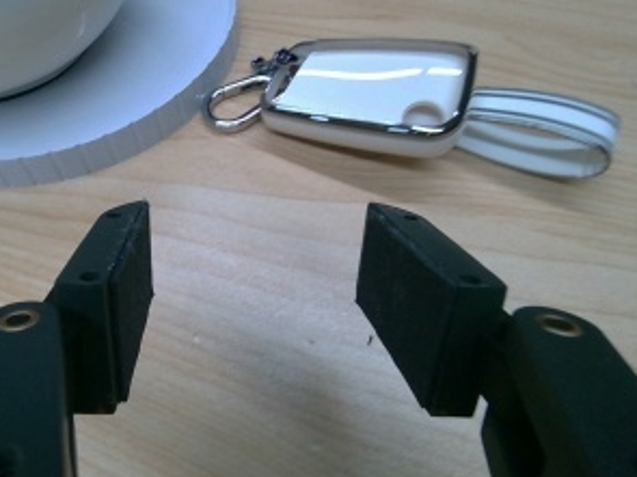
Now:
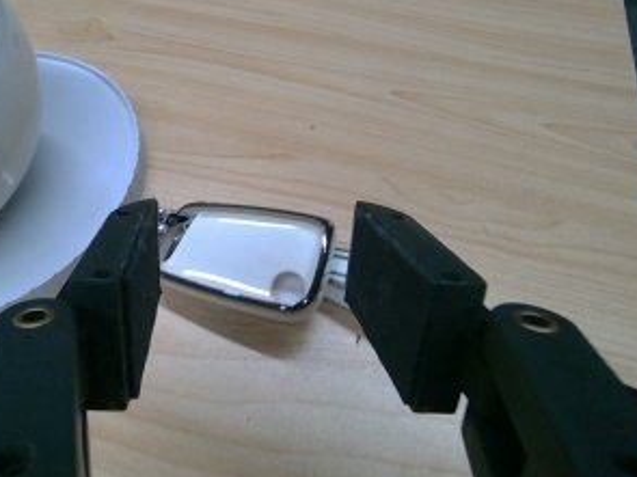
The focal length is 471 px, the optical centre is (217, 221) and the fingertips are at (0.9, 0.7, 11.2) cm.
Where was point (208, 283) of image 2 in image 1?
[326, 117]
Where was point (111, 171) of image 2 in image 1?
[206, 25]
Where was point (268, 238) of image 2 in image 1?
[400, 69]
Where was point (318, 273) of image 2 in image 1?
[461, 103]
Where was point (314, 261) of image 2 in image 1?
[457, 90]
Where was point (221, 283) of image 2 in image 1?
[342, 116]
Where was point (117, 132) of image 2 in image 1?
out of view
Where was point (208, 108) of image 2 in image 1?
out of view
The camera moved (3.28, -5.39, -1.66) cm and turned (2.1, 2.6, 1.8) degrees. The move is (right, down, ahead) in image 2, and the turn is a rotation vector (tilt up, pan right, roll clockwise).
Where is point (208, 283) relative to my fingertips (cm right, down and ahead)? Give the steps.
Same point in image 1: (326, 117)
Lens distortion: small
Without the rotation = (326, 117) rotated by (-2.1, -2.6, -1.8) degrees = (300, 133)
Shift in y = 133 - 283 = -150 px
Pixels from centre = 133 - 221 = -88 px
Depth = (focal length * move down - pixels from centre * move ahead) / shift = (471 * (-5.39) - (-88) * (-1.66)) / (-150) = (-2538.69 - 146.08) / (-150) = -2684.77 / (-150) = 17.9 cm
Right of the camera = (x - centre x) * depth / focal length = (208 - 217) * 17.9 / 471 = -0.3 cm
Down from the camera = (y - centre y) * depth / focal length = (283 - 221) * 17.9 / 471 = 2.4 cm
Offset = (right, down, depth) - fingertips = (-0.3, 2.4, 17.9) - (0.9, 0.7, 11.2) = (-1.2, 1.7, 6.7) cm
Would the fingertips close on that exact spot? no
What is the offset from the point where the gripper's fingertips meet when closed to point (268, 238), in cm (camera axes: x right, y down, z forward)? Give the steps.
Same point in image 1: (400, 69)
Lens distortion: small
Without the rotation = (400, 69) rotated by (-2.1, -2.6, -1.8) degrees = (370, 85)
Shift in y = 85 - 238 = -153 px
Pixels from centre = 85 - 221 = -136 px
Depth = (focal length * move down - pixels from centre * move ahead) / shift = (471 * (-5.39) - (-136) * (-1.66)) / (-153) = (-2538.69 - 225.76) / (-153) = -2764.45 / (-153) = 18.1 cm
Right of the camera = (x - centre x) * depth / focal length = (268 - 217) * 18.1 / 471 = 2.0 cm
Down from the camera = (y - centre y) * depth / focal length = (238 - 221) * 18.1 / 471 = 0.7 cm
Offset = (right, down, depth) - fingertips = (2.0, 0.7, 18.1) - (0.9, 0.7, 11.2) = (1.1, 0.0, 6.9) cm
Would the fingertips close on that exact spot? no
